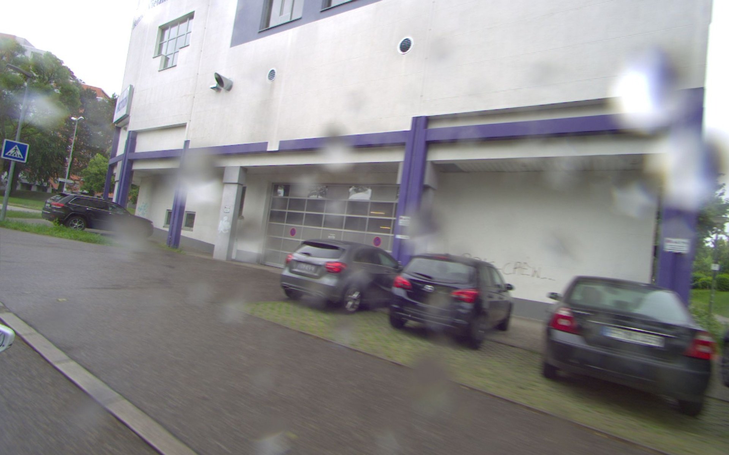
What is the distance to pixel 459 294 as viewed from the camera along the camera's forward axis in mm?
6136

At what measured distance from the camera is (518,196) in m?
12.4

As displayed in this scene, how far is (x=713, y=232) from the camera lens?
785 inches

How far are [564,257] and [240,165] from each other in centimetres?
1417

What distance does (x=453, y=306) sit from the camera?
240 inches

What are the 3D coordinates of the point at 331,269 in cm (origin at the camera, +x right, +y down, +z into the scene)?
(-70, 61, 750)

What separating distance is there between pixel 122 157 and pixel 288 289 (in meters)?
22.6

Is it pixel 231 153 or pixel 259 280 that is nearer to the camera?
pixel 259 280

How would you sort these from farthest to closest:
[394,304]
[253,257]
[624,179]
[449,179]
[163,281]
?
1. [253,257]
2. [449,179]
3. [624,179]
4. [163,281]
5. [394,304]

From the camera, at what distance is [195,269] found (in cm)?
1198

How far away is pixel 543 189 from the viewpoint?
39.5ft

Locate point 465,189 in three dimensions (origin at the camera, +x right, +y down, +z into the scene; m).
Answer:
(3.58, -1.69, 13.46)

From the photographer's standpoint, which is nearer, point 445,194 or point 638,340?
point 638,340

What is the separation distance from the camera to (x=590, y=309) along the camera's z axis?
171 inches

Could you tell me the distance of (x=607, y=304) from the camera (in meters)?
4.37

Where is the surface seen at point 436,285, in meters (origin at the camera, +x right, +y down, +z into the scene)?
(1.21, 0.79, 6.39)

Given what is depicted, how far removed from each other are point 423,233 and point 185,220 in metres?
17.1

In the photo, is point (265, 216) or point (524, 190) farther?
point (265, 216)

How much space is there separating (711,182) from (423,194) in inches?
690

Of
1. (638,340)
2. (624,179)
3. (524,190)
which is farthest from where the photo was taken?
(524,190)

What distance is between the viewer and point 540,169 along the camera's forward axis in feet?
39.2

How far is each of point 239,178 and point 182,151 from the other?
4.90m

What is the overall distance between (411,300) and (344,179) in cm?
1075
